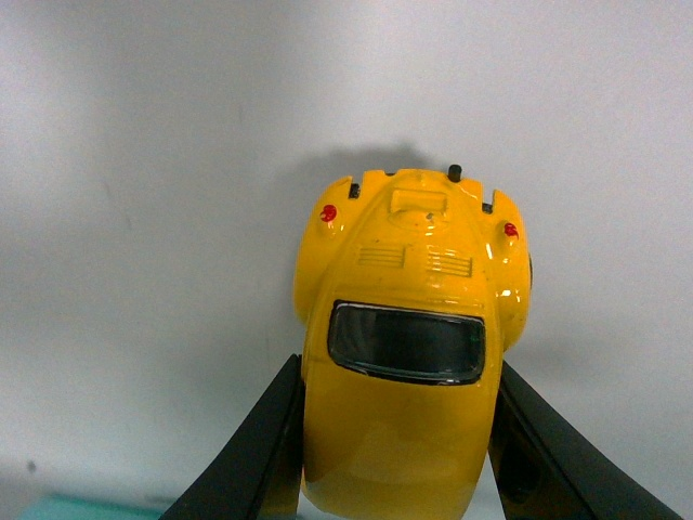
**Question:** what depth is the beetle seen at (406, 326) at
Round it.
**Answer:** 7 centimetres

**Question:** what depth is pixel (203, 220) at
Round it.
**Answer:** 12 centimetres

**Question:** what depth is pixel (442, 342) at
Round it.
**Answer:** 7 centimetres

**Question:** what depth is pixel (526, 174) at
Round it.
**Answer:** 10 centimetres

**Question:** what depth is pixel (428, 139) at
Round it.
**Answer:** 10 centimetres

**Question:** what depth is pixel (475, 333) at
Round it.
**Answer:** 7 centimetres

